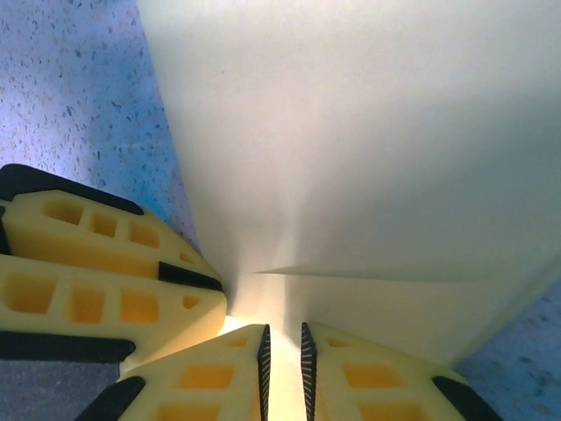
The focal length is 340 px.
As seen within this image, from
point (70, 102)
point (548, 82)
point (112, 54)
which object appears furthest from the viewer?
point (70, 102)

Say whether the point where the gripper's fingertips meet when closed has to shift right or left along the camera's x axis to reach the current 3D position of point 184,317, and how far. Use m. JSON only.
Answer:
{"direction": "left", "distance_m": 0.027}

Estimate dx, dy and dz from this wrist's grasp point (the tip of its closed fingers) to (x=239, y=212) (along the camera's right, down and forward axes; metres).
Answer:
(-0.014, -0.035, 0.009)

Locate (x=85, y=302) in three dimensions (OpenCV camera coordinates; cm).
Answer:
(-4.7, 2.1, 8.2)

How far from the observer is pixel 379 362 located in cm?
6.9

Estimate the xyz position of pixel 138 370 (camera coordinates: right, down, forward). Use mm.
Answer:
(-28, 30, 66)

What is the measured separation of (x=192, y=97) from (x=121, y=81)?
0.04 metres

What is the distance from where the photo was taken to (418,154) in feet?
0.23

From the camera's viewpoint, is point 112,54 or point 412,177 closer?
point 412,177

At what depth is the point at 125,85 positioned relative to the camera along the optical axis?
0.12 m

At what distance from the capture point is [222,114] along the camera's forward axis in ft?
0.33

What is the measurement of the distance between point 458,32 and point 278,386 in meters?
0.10

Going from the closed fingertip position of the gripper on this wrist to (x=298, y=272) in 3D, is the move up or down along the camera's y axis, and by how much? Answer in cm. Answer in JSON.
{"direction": "up", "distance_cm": 1.9}

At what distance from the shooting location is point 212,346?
7.6 cm

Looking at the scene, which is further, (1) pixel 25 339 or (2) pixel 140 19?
(2) pixel 140 19

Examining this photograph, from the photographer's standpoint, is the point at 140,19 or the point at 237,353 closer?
the point at 237,353

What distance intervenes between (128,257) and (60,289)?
21mm

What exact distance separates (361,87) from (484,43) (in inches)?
0.92

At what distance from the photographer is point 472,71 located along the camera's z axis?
0.06m

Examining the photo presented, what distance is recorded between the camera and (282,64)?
0.09 meters

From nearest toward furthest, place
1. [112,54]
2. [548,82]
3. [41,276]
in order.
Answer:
[548,82]
[41,276]
[112,54]

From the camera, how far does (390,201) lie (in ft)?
0.25

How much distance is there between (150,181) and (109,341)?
0.07 meters

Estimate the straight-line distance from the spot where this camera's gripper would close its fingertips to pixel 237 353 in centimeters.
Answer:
2.4

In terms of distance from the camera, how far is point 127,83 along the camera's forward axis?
124 mm

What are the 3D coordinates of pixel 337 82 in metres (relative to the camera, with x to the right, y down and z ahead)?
(0.013, -0.030, 0.077)
